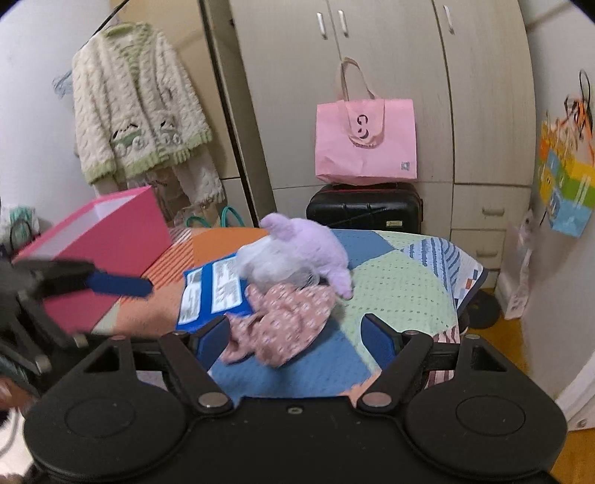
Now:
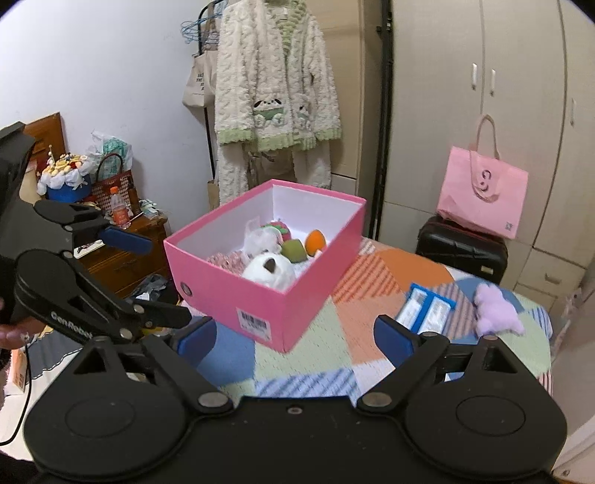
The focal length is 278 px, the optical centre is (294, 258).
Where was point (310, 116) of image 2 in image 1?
[177, 129]
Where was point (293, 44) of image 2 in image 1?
[142, 66]
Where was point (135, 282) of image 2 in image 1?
hidden
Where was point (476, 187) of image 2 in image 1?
[353, 137]
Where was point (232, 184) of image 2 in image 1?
hidden
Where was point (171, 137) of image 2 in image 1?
[72, 190]
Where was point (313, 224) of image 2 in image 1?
hidden
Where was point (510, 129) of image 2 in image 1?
[378, 63]
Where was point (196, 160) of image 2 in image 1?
hidden
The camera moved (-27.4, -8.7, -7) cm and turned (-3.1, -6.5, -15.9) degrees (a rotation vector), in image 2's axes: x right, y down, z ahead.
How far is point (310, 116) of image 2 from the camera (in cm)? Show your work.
Same point in image 1: (177, 129)
Lens distortion: too large to triangulate
Estimated depth ≈ 108.1 cm
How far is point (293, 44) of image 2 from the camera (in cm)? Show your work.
Same point in image 1: (142, 66)
Lens distortion: too large to triangulate
Estimated depth ≈ 84.8 cm
